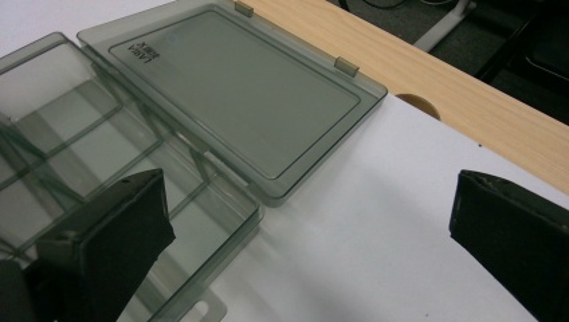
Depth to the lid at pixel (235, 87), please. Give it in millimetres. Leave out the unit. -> 232
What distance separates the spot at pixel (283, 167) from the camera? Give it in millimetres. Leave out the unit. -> 194
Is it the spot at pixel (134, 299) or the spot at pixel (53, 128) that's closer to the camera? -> spot at pixel (134, 299)
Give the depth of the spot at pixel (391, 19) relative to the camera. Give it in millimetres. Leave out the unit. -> 1318
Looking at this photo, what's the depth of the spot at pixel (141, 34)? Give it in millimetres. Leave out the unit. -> 252
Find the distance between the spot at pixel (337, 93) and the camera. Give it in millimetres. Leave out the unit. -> 229
